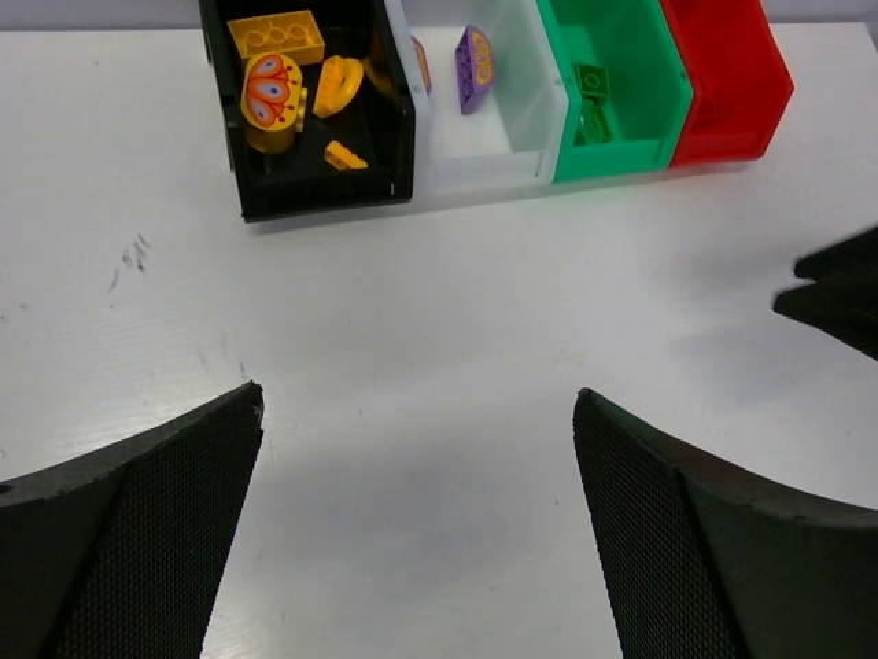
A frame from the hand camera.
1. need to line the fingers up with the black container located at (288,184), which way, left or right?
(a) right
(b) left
b
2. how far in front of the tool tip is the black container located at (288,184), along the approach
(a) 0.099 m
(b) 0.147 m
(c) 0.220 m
c
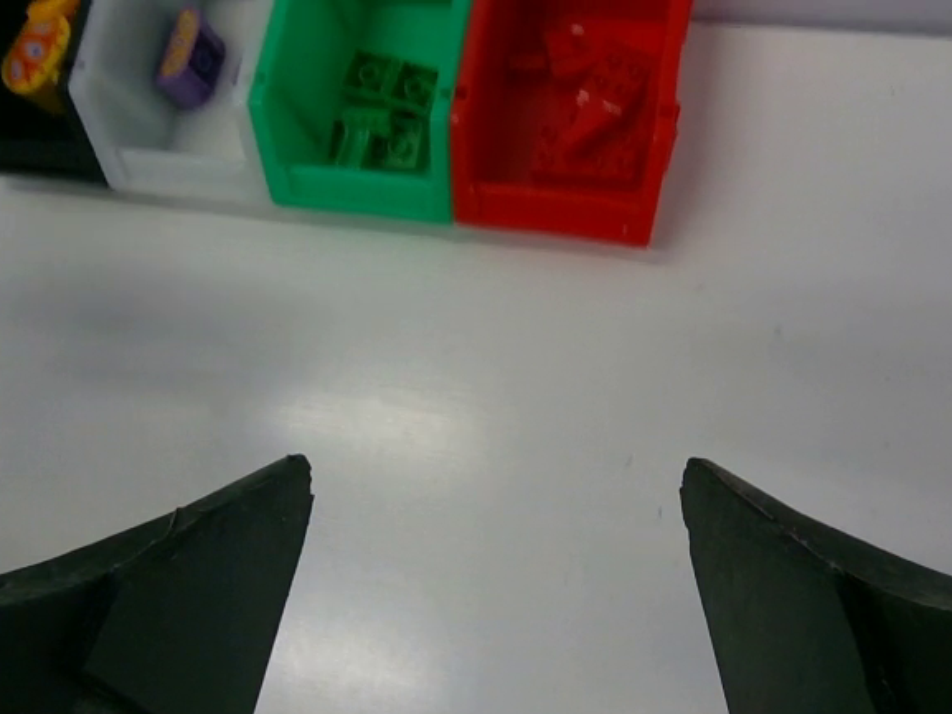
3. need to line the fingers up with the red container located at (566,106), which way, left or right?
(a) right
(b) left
a
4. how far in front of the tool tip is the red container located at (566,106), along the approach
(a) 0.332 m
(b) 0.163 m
a
